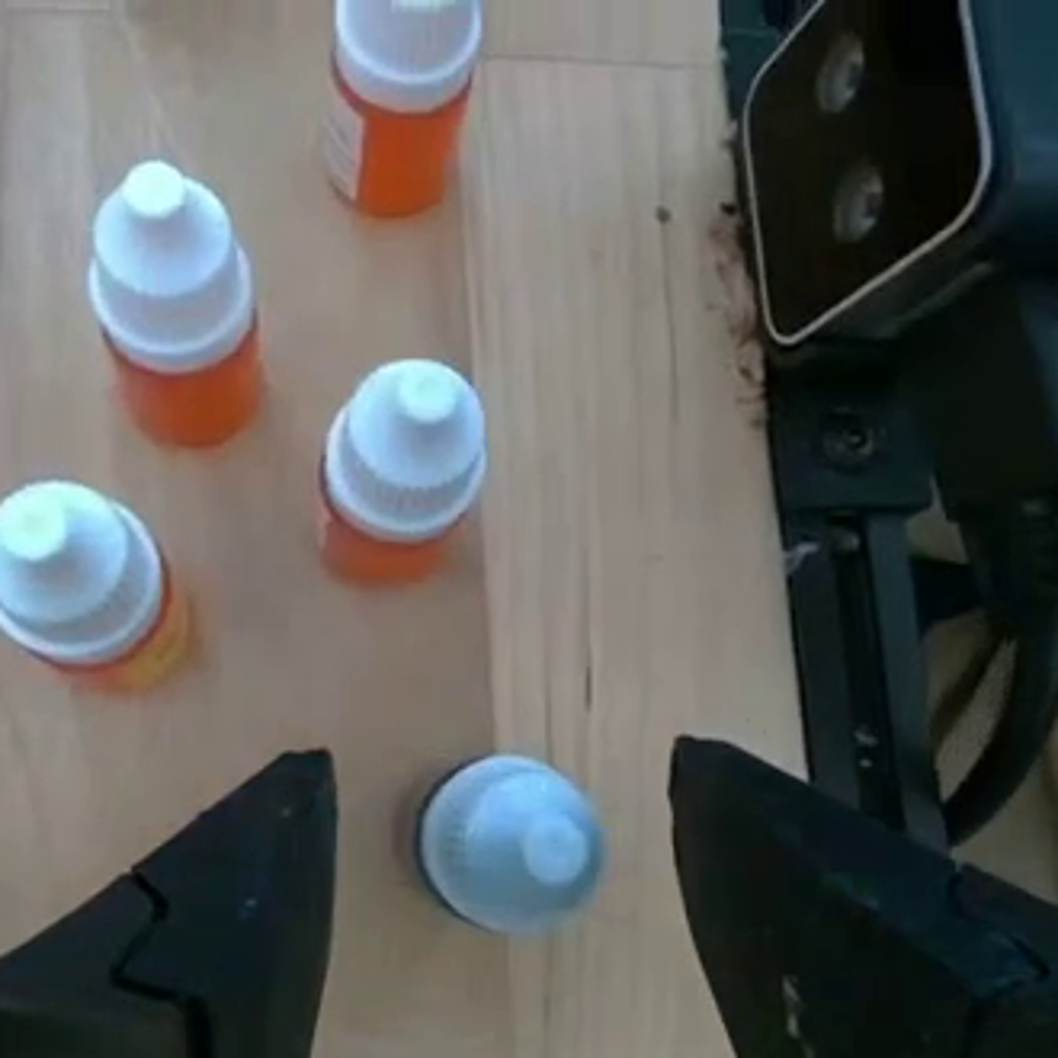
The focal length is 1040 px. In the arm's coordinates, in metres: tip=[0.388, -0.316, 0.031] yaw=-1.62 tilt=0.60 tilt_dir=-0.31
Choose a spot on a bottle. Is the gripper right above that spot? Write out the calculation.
Bottle: pixel (168, 283)
Spot straight below the gripper: (495, 769)
Gap right in the image ≈ -0.035 m
Gap up in the image ≈ 0.046 m
Image right, in the arm's axes = (cos(yaw), sin(yaw)) = (cos(-1.62), sin(-1.62)) = (-0.049, -0.999)
Image up, in the arm's axes = (-sin(yaw), cos(yaw)) = (0.999, -0.049)
Move = gap right × image right + gap up × image up = -0.035 × (-0.049, -0.999) + 0.046 × (0.999, -0.049) = (0.048, 0.033) m
Target = tip + move = (0.388, -0.316) + (0.048, 0.033) = (0.436, -0.283) m
Length of the move = √(0.048² + 0.033²) = 0.058 m
Lined up (within 0.02 m)? 0.058 ≥ 0.02, so no
